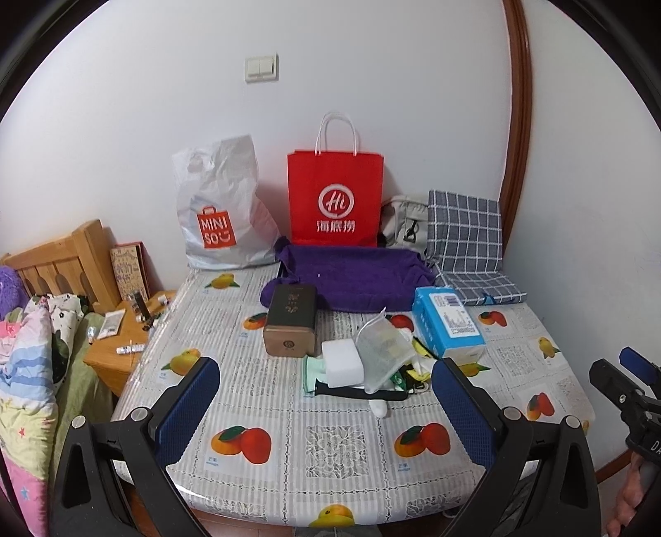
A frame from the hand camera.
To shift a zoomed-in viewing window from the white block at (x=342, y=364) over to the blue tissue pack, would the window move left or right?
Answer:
right
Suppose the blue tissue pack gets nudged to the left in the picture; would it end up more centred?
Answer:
yes
